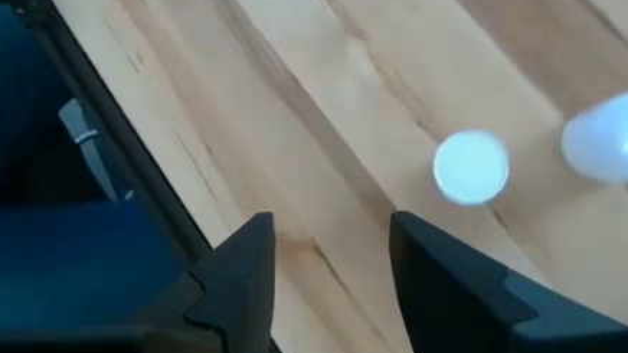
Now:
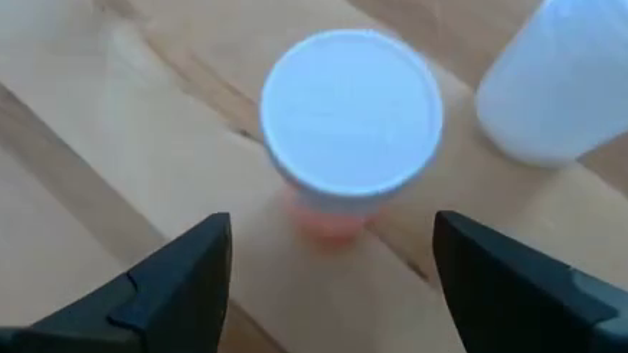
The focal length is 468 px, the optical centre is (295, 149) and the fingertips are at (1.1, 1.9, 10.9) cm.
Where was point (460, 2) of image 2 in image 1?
[578, 59]
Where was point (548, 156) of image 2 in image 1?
[599, 175]
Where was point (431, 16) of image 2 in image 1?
[552, 65]
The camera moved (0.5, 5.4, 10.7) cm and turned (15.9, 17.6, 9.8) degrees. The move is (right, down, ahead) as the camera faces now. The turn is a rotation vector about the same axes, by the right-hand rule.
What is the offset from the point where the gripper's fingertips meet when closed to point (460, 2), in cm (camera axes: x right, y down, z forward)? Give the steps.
Same point in image 1: (578, 59)
Lens distortion: small
Without the rotation = (578, 59) rotated by (-15.9, -17.6, -9.8) degrees = (398, 164)
Shift in y = 164 - 2 = 162 px
Pixels from centre = 164 - 149 = 15 px
Depth = (focal length × move down - pixels from centre × move ahead) / shift = (468 × 5.4 - 15 × 10.7) / 162 = (2527.2 - 160.5) / 162 = 2366.7 / 162 = 14.6 cm
Right of the camera = (x - centre x) × depth / focal length = (460 - 295) × 14.6 / 468 = 5.1 cm
Down from the camera = (y - centre y) × depth / focal length = (2 - 149) × 14.6 / 468 = -4.6 cm
Offset = (right, down, depth) - fingertips = (5.1, -4.6, 14.6) - (1.1, 1.9, 10.9) = (4.0, -6.5, 3.7) cm
Between the fingers? no
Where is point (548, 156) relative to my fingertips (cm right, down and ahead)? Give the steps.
Same point in image 1: (599, 175)
Lens distortion: small
Without the rotation = (599, 175) rotated by (-15.9, -17.6, -9.8) degrees = (442, 261)
Shift in x = 442 - 548 = -106 px
Pixels from centre = 442 - 295 = 147 px
Depth = (focal length × move right - pixels from centre × move ahead) / shift = (468 × 0.5 - 147 × 10.7) / (-106) = (234 - 1572.9) / (-106) = -1338.9 / (-106) = 12.6 cm
Right of the camera = (x - centre x) × depth / focal length = (548 - 295) × 12.6 / 468 = 6.8 cm
Down from the camera = (y - centre y) × depth / focal length = (156 - 149) × 12.6 / 468 = 0.2 cm
Offset = (right, down, depth) - fingertips = (6.8, 0.2, 12.6) - (1.1, 1.9, 10.9) = (5.7, -1.7, 1.7) cm
Between the fingers? no
